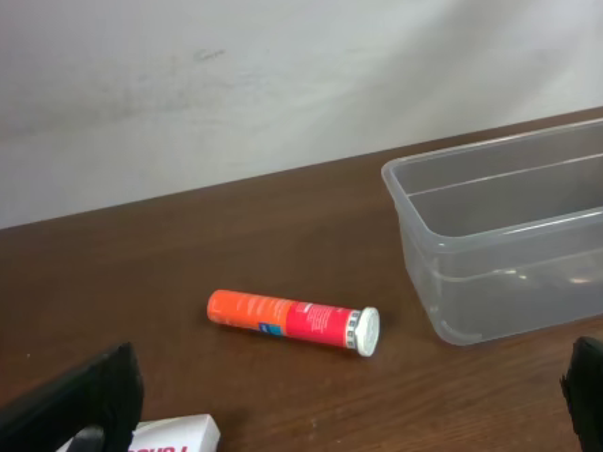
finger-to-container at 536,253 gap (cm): 21
